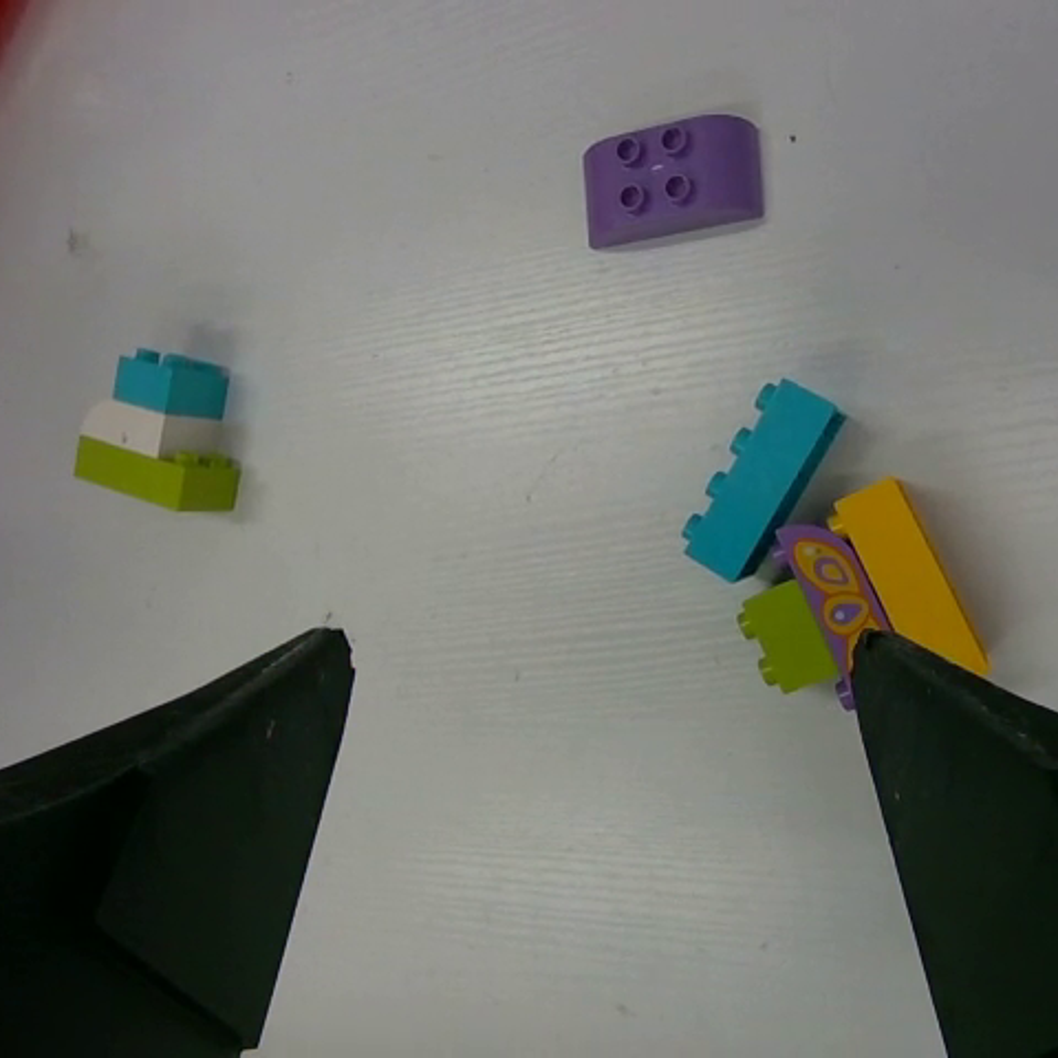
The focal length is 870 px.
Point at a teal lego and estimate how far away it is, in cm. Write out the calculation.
Position in the image: (763, 477)
Endpoints: (708, 568), (812, 391)
Size in the image = √((812 - 708)² + (568 - 391)²) = 205 px
Actual size ≈ 6.3 cm
Distance from the camera = focal length × actual size / size in the image = 870 × 6.3 / 205 = 26.7 cm
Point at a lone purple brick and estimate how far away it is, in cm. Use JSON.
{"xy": [673, 179], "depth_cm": 28.7}
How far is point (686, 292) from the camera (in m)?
0.30
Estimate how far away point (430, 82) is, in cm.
34.1
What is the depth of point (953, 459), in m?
0.27
